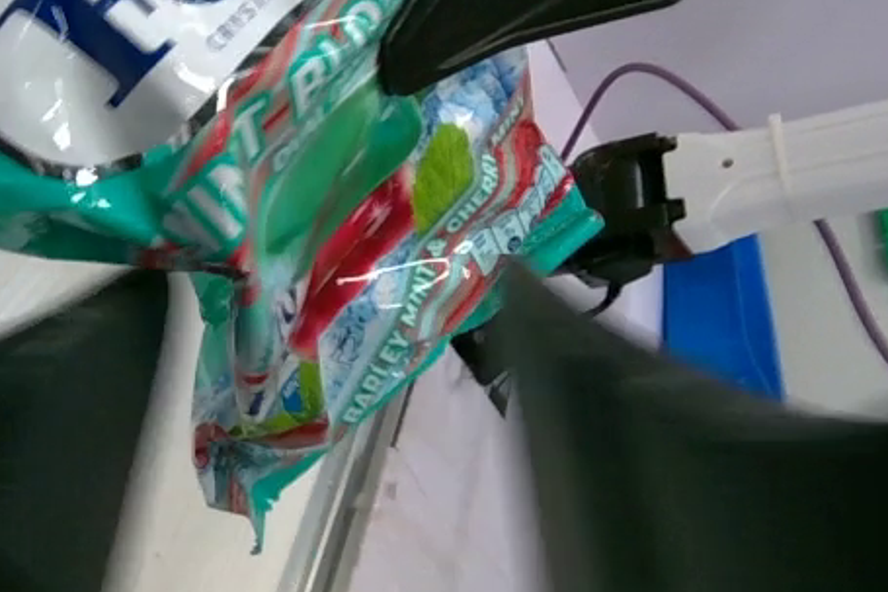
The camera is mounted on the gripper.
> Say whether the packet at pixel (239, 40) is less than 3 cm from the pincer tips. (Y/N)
N
